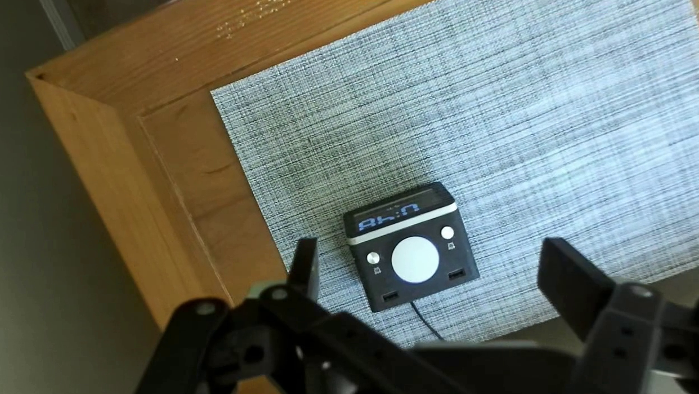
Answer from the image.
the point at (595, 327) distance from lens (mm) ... 92
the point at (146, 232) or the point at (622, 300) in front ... point at (622, 300)
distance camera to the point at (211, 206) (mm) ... 413
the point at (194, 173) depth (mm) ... 409
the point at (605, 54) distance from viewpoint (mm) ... 384
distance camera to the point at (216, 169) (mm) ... 407
